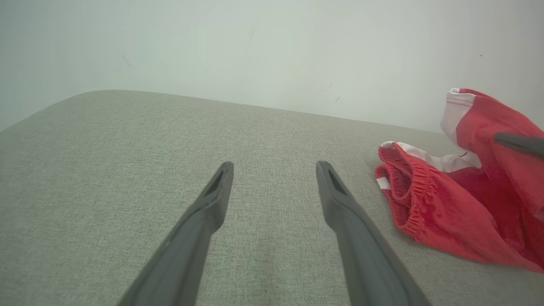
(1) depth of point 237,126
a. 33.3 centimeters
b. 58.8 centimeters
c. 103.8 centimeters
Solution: a. 33.3 centimeters
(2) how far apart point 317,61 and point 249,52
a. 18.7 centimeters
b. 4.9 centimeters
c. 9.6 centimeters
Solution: a. 18.7 centimeters
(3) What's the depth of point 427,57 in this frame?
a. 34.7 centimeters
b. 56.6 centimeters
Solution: b. 56.6 centimeters
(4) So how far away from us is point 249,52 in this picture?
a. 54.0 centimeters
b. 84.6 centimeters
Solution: a. 54.0 centimeters
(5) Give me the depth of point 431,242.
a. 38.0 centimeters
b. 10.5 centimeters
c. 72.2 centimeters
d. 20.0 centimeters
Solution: d. 20.0 centimeters
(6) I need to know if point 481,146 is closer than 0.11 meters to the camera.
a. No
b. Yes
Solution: a. No
